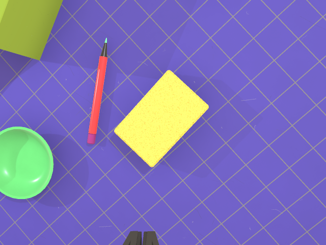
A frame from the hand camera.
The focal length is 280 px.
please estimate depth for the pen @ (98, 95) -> ~0.340 m
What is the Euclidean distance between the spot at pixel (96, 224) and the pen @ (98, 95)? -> ~0.162 m
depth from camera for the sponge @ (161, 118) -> ~0.310 m
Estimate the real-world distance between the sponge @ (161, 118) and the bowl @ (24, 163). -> ~0.191 m
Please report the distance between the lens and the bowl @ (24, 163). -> ~0.362 m
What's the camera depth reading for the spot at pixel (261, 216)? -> ~0.331 m
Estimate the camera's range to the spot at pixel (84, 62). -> ~0.349 m
